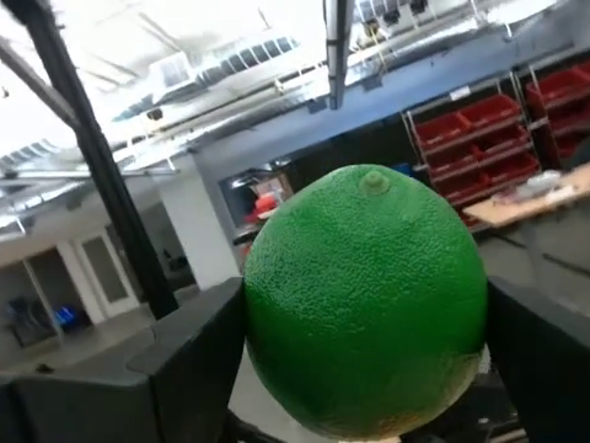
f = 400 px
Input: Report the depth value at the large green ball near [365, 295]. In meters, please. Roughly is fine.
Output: The camera is 0.08 m from the large green ball near [365, 295].
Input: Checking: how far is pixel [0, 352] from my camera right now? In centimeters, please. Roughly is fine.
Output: About 487 cm.
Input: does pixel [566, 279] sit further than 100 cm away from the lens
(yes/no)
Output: Yes
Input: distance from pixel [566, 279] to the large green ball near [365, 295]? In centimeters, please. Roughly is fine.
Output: My estimate is 346 cm.
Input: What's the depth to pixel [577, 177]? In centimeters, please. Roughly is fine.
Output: Looks like 252 cm.
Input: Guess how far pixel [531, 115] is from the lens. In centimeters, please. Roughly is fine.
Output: I'd estimate 414 cm.
